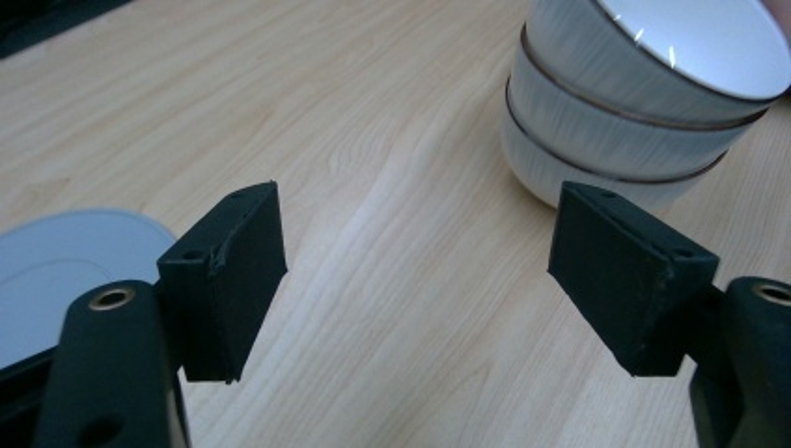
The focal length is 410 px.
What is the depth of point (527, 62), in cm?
19.2
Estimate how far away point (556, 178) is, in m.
0.208
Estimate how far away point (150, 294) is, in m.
0.071
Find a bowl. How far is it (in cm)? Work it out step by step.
Position in the image: (622, 146)
Edge pixels: (509, 81), (710, 160)
Span in the image = sqrt((710 - 509)^2 + (160 - 81)^2) = 216 px
Actual span ≈ 9.7 cm
Depth = focal length * actual span / span in the image = 410 * 9.7 / 216 = 18.4 cm
